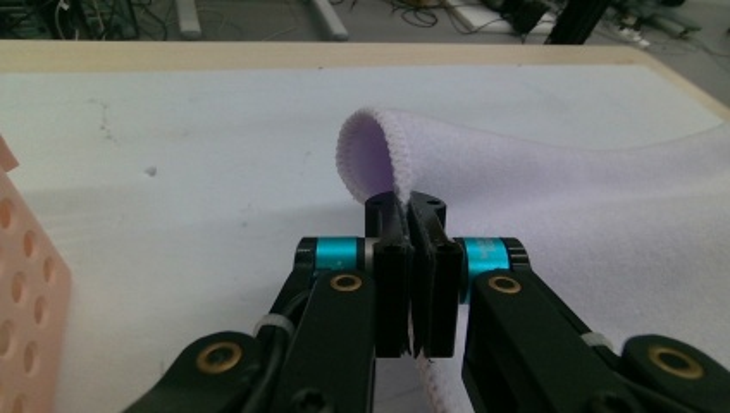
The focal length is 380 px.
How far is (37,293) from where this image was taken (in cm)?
12.0

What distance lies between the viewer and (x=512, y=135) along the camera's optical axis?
11.11 inches

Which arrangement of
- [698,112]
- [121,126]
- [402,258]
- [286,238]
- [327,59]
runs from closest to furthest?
1. [402,258]
2. [286,238]
3. [121,126]
4. [327,59]
5. [698,112]

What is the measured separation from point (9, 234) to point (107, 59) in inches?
7.41

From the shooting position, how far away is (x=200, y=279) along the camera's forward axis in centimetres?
16.1

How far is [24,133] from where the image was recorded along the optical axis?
19.2cm

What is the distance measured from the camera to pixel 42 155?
18.6cm

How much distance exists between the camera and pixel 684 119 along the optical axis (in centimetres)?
36.0

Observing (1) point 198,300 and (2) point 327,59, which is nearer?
(1) point 198,300

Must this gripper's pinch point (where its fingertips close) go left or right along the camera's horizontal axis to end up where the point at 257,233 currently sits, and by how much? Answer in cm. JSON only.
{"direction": "left", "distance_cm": 6.2}

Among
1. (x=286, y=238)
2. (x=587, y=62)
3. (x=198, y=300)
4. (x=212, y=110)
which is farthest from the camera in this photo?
(x=587, y=62)

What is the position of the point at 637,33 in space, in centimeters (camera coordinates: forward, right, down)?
(244.6, 179.8, -114.2)

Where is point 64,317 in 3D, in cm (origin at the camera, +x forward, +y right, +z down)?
(14.0, -11.3, 4.2)

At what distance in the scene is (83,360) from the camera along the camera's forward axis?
0.438 ft

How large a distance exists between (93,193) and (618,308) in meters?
0.263

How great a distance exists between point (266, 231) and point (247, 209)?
0.056 feet

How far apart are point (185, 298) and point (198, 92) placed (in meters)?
0.145

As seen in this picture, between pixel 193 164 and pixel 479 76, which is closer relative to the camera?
pixel 193 164

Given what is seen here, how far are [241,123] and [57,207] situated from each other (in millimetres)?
103

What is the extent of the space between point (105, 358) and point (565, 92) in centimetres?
38.7

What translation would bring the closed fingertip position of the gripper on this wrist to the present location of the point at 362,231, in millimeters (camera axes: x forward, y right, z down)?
(82, -11, 6)

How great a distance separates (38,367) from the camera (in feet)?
0.381

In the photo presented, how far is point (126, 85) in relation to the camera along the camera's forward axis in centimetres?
23.2

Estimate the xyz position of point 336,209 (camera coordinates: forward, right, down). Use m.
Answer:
(0.203, -0.016, 0.001)

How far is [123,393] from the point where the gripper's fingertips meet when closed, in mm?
112

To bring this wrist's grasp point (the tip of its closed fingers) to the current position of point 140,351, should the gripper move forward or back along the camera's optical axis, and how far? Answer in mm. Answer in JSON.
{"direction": "forward", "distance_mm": 25}

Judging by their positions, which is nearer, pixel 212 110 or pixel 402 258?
pixel 402 258
